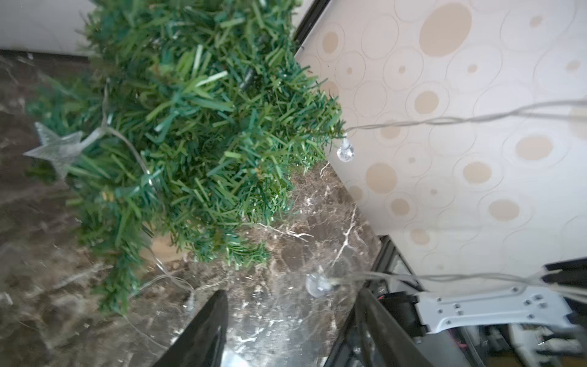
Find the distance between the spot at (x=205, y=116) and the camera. 4.6 inches.
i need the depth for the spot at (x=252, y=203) 6.5 inches.
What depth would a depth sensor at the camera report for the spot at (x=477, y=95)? 20.1 inches.
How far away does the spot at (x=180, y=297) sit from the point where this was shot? 12.5 inches.
